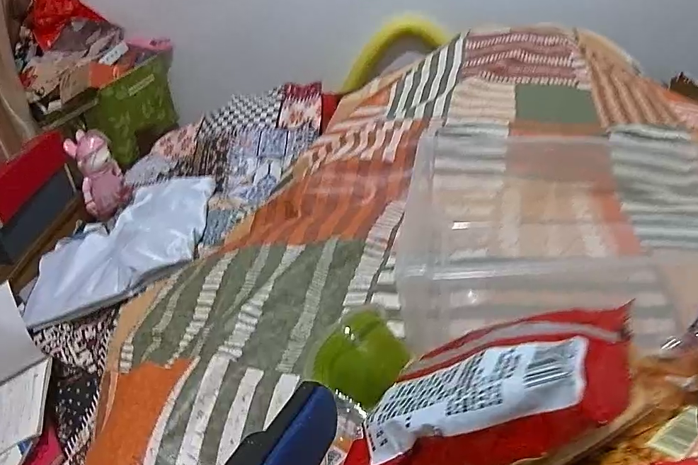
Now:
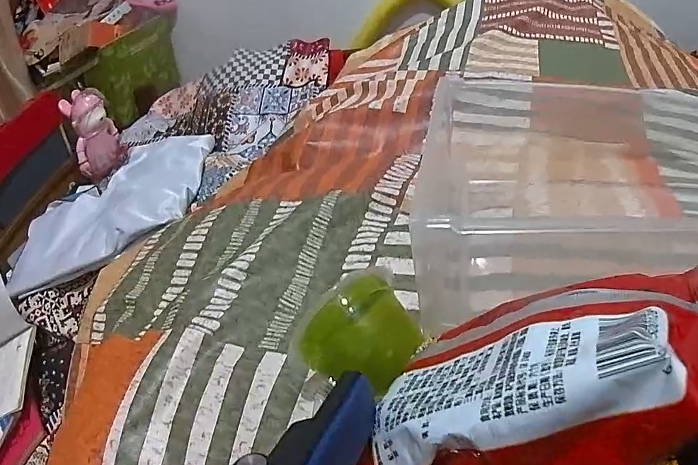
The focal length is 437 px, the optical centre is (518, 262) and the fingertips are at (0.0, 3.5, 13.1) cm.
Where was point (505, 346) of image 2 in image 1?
[468, 364]
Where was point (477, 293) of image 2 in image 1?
[456, 321]
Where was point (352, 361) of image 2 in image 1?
[353, 378]
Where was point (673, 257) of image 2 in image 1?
[628, 285]
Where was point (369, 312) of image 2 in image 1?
[367, 339]
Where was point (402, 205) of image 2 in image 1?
[392, 248]
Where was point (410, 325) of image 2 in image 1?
[400, 348]
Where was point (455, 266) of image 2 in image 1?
[436, 300]
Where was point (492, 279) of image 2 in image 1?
[469, 309]
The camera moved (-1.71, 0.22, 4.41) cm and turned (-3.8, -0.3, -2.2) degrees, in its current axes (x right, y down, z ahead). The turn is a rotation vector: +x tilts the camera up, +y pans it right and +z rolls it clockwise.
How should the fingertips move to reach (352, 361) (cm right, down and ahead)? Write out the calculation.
In image 1: (353, 378)
Lens distortion: too large to triangulate
Depth by eye ≈ 15.5 cm
Right of the camera ≈ -6.4 cm
Down from the camera ≈ 3.8 cm
From the fingertips = (right, down, depth) − fingertips = (-6.4, 3.8, 15.5) − (0.0, 3.5, 13.1) = (-6.4, 0.3, 2.4) cm
Would the fingertips close on that exact spot? no
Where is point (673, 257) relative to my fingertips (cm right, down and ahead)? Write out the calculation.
In image 1: (628, 285)
Lens distortion: too large to triangulate
Depth by eye ≈ 16.5 cm
Right of the camera ≈ 6.1 cm
Down from the camera ≈ -0.2 cm
From the fingertips = (right, down, depth) − fingertips = (6.1, -0.2, 16.5) − (0.0, 3.5, 13.1) = (6.1, -3.7, 3.4) cm
Would the fingertips close on that exact spot? no
